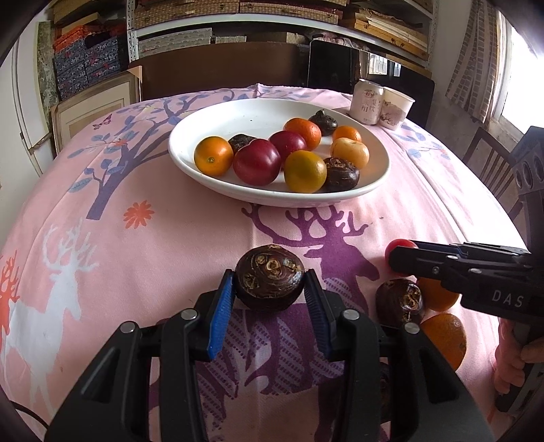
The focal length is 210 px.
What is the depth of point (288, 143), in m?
0.19
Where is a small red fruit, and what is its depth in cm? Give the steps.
Pixel: (257, 163)
Edges: (245, 146), (271, 182)
Size in the image = √((271 - 245)² + (182 - 146)²) = 44 px
Real size ≈ 3.7 cm
Distance = focal length · real size / size in the image = 210 · 3.7 / 44 = 17.7 cm
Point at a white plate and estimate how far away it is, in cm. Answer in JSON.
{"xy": [257, 117], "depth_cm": 30.4}
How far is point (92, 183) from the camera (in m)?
0.20
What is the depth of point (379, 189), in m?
0.22
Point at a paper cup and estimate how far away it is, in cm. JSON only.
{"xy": [395, 108], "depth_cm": 32.1}
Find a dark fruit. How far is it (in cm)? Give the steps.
Pixel: (269, 281)
Edges: (235, 275), (303, 281)
Size in the image = √((303 - 235)² + (281 - 275)²) = 68 px
Real size ≈ 3.8 cm
Distance = focal length · real size / size in the image = 210 · 3.8 / 68 = 11.7 cm
